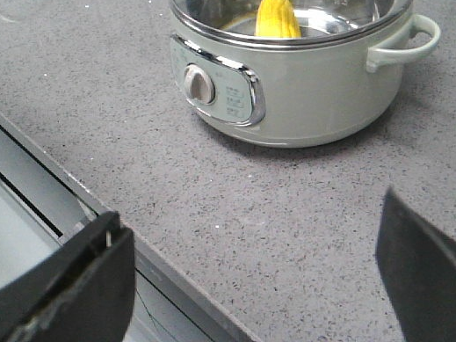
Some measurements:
A vertical partition drawn in the image halfway between the round knob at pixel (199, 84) and the yellow corn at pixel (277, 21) splits the picture in two. Which part holds the round knob: right or left? left
For a person standing opposite the camera and facing it, which side of the round knob is the yellow corn on from their point of view, left or right? left
Sweeping your gaze down the frame from its upper edge, which would you notice first, the round knob or the yellow corn? the yellow corn
To group a napkin with the pot at pixel (310, 89), which side of the photo, left or right, should it be placed on? right
